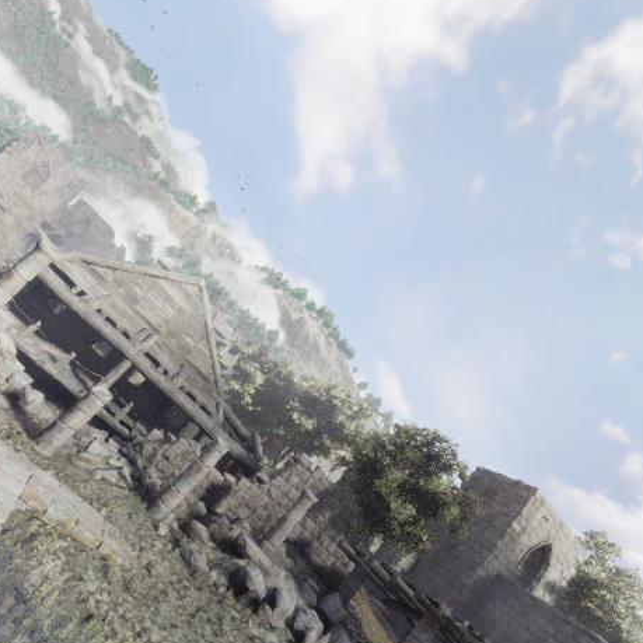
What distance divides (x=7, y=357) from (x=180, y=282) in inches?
303

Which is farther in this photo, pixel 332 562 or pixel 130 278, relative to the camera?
pixel 130 278

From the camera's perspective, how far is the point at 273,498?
16.2 metres

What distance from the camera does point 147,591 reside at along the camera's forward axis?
863 cm

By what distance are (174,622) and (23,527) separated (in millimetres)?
3447

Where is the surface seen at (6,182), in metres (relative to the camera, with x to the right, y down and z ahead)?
(-28.89, -12.42, 41.27)

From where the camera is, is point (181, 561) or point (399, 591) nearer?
point (181, 561)

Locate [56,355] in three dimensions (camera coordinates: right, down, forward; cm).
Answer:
(-1002, 135, 1650)

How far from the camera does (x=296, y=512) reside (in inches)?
542

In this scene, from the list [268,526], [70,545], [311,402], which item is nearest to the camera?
[70,545]

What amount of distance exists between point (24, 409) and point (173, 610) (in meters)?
7.93

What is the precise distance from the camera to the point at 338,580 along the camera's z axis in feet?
56.4

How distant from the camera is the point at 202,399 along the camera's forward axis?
17650 millimetres

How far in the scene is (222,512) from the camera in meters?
15.4

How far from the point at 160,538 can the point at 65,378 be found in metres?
7.43

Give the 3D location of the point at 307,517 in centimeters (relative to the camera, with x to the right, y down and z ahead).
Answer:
(-56, 768, 1673)

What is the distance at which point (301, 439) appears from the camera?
100.0ft

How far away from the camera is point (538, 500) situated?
22947mm

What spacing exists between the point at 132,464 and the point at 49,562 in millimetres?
6448

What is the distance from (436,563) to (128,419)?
17521mm

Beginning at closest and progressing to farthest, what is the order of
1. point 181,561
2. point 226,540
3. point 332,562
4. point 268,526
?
point 181,561 → point 226,540 → point 268,526 → point 332,562

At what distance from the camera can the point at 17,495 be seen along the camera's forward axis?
25.2 ft

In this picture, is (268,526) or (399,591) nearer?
(399,591)
